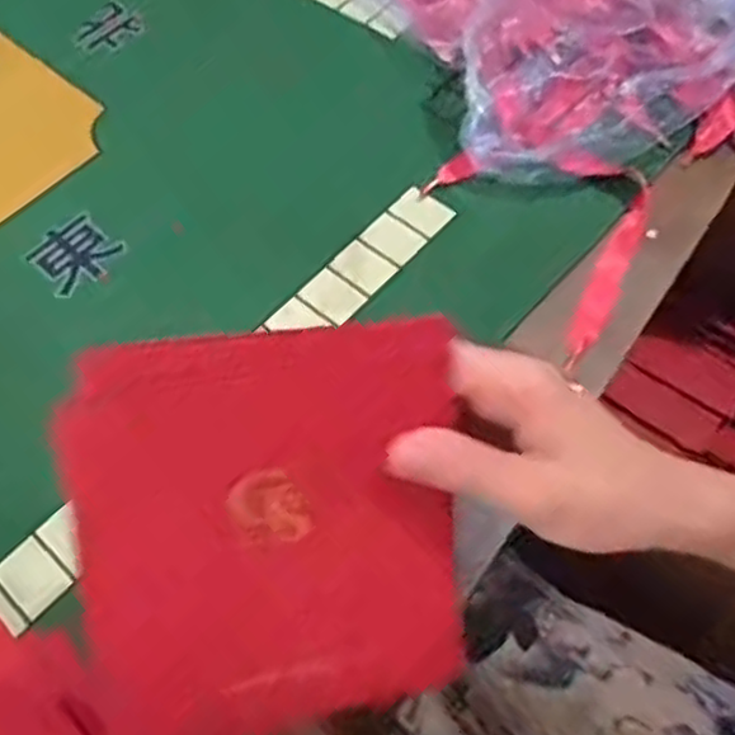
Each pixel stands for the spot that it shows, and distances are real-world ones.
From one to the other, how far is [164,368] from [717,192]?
1.543 ft

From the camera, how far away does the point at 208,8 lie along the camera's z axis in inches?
27.69

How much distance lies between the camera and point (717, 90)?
1.950 ft

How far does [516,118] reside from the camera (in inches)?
23.67

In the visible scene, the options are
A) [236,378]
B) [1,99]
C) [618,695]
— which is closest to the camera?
[236,378]

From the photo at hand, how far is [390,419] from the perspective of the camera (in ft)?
1.065

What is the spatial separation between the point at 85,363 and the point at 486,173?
380mm

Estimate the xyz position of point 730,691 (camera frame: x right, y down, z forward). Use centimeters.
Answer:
(24.3, 21.6, 61.3)

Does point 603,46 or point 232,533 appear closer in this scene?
point 232,533

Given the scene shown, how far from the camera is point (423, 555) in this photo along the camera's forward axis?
0.338 meters

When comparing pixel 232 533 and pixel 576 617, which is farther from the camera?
pixel 576 617

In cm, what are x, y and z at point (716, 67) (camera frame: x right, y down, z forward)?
(24.2, -21.0, 59.3)

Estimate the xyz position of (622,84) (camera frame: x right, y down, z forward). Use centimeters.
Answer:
(17.4, -19.5, 58.0)

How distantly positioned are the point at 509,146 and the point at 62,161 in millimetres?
330

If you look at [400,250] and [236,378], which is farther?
[400,250]

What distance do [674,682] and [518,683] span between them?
0.363 feet

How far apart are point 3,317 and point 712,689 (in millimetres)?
538

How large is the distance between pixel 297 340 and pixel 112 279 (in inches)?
11.77

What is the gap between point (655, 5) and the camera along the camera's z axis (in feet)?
1.924

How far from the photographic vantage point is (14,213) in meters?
0.585

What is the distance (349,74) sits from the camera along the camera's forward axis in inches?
25.91

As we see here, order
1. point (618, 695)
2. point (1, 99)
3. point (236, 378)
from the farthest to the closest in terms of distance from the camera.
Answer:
point (1, 99), point (618, 695), point (236, 378)

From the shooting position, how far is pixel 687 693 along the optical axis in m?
0.587
